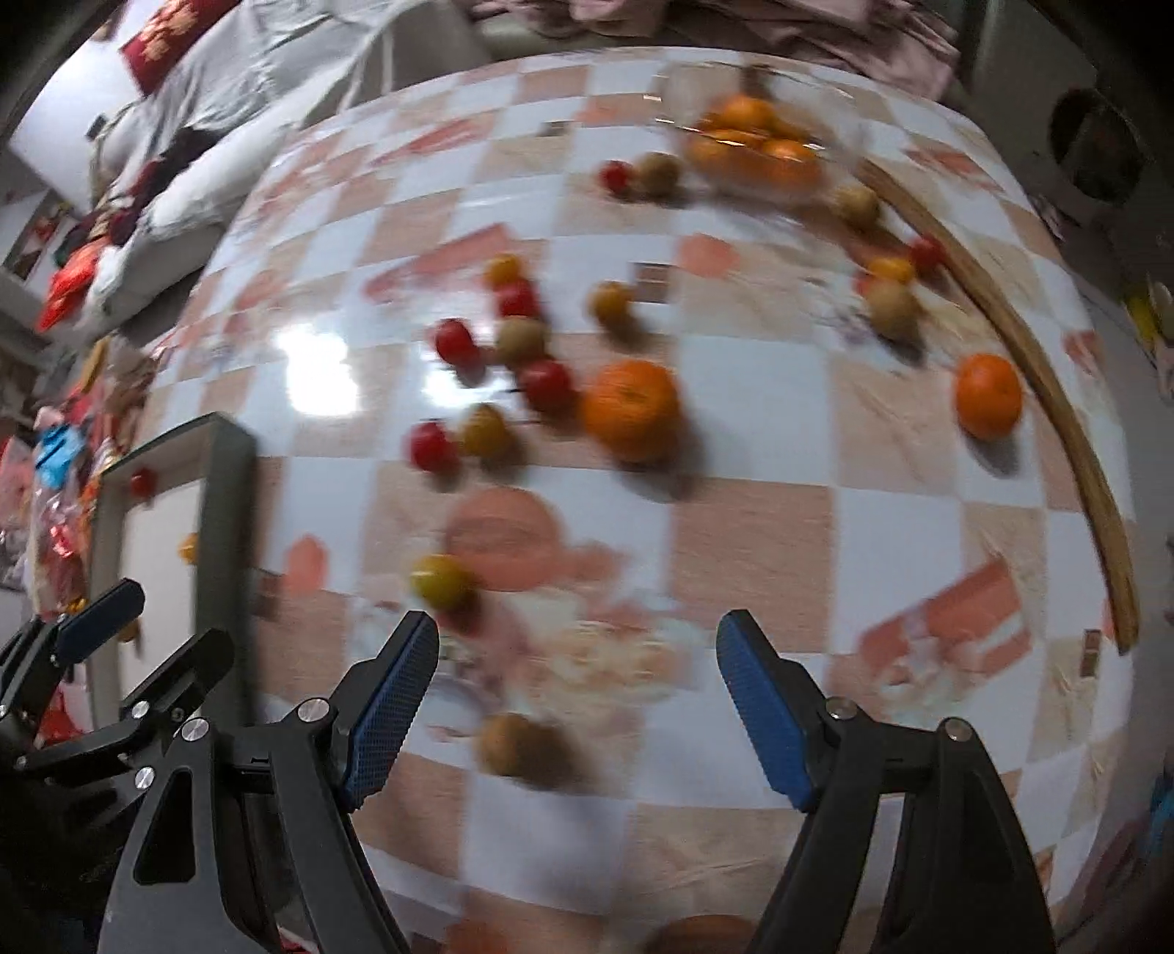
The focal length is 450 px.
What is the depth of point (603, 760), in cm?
14.7
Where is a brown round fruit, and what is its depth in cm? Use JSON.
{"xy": [514, 743], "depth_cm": 13.7}
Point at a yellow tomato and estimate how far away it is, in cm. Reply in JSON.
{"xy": [439, 580], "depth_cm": 15.8}
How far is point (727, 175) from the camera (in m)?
0.178
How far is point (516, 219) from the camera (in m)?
0.217
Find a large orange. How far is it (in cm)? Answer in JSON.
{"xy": [633, 408], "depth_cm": 14.7}
